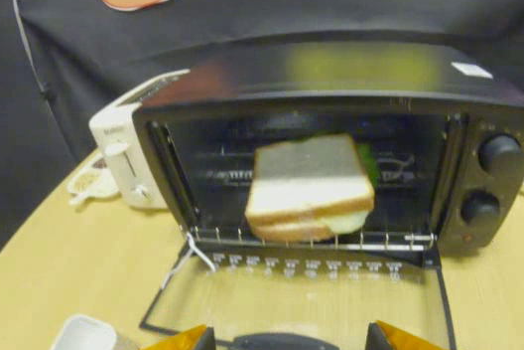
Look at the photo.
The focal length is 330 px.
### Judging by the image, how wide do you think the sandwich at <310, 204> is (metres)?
0.094

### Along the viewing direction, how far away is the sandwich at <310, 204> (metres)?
0.234

